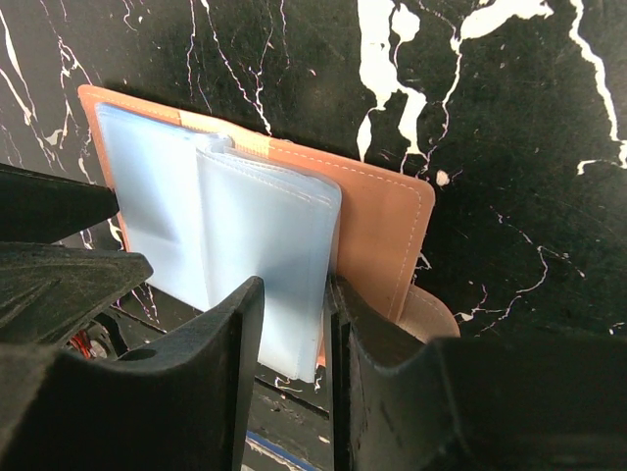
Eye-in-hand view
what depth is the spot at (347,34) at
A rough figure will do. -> That's 11cm.
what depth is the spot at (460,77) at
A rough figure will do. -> That's 10cm.
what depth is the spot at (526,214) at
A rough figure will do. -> That's 11cm.
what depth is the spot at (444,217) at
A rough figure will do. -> That's 12cm.
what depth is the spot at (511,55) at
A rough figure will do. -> That's 9cm.
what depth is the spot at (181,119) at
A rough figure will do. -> That's 15cm.
